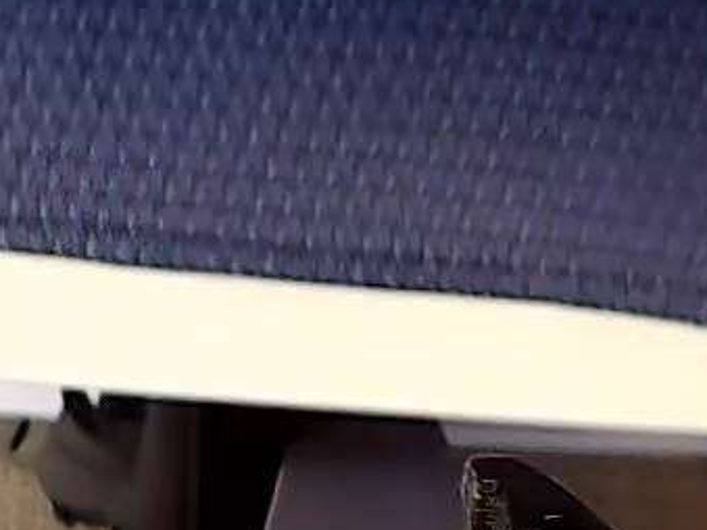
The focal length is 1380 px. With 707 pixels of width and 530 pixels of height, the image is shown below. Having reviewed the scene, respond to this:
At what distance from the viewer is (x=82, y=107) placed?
206 millimetres

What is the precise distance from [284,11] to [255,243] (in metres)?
0.035

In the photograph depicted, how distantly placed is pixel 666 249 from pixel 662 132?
18mm

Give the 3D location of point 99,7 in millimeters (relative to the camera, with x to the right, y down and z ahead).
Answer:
(-38, -39, 204)

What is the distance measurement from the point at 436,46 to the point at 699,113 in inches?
1.64

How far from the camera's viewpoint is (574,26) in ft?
0.675

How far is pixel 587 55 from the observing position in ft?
0.677

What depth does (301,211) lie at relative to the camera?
0.684 feet

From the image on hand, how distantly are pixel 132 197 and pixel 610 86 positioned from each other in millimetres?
75

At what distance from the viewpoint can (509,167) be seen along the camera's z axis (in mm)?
208

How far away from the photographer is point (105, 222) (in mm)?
208

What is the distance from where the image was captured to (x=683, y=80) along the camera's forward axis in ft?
0.679

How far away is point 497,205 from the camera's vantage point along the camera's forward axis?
209 millimetres

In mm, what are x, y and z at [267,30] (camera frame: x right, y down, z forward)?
(-13, -35, 205)

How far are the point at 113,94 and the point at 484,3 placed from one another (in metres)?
0.058

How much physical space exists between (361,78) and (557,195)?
1.37 inches

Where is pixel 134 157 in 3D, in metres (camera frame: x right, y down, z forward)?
(-0.033, -0.016, 0.207)

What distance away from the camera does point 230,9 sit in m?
0.204
